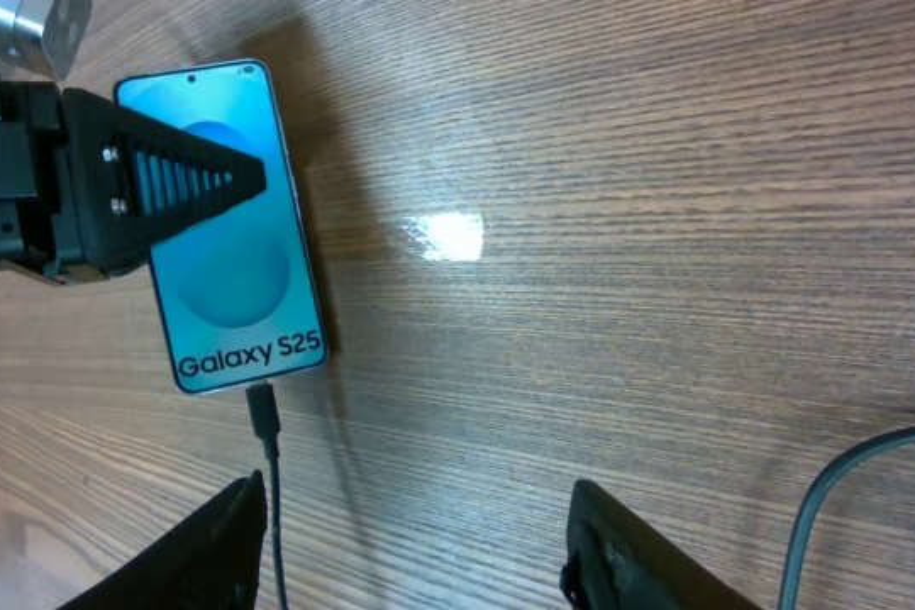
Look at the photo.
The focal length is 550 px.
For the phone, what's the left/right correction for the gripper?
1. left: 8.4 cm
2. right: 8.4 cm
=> 1
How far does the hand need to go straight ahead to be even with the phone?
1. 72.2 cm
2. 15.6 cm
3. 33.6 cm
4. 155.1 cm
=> 2
